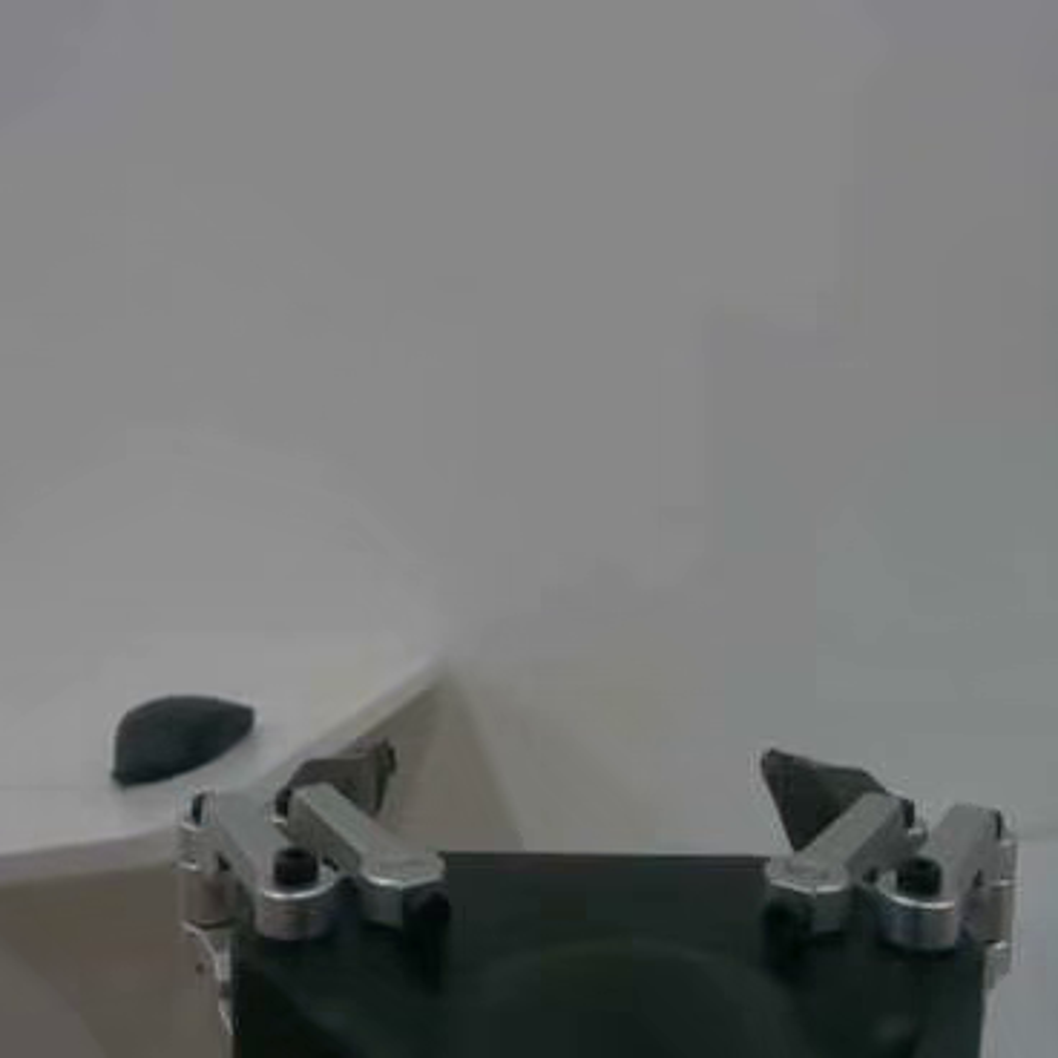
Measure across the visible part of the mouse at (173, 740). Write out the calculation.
True span ≈ 7.1 cm
Edges: (116, 740), (240, 740)
Span in the image = 240 - 116 = 124 px
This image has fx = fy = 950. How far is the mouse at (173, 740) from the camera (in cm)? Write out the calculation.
Depth = focal length · true span / span in the image = 950 · 7.1 / 124 = 54.4 cm
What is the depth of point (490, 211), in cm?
69.0
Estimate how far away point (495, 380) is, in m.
0.709
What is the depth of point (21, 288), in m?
0.780
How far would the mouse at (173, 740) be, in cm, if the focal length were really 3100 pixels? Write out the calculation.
Depth = focal length · true span / span in the image = 3100 · 7.1 / 124 = 177.5 cm
